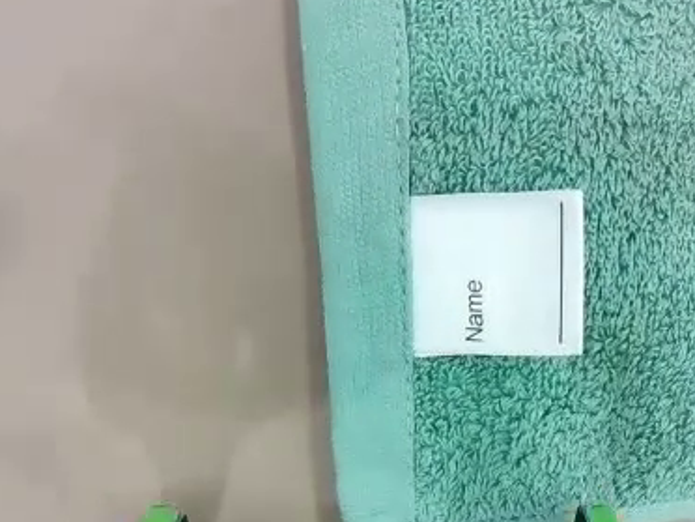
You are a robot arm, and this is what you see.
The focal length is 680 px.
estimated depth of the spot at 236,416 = 13.5cm
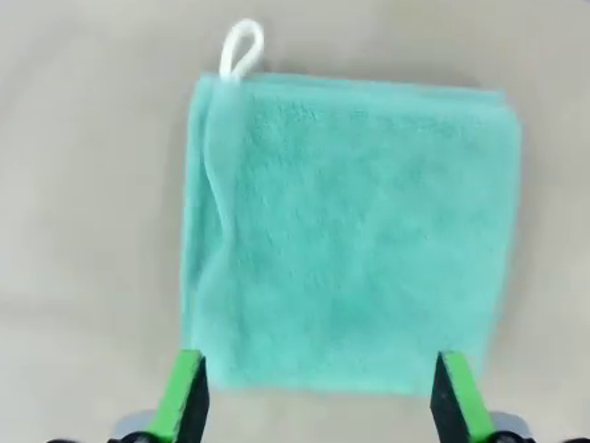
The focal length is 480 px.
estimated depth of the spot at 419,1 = 23.5cm
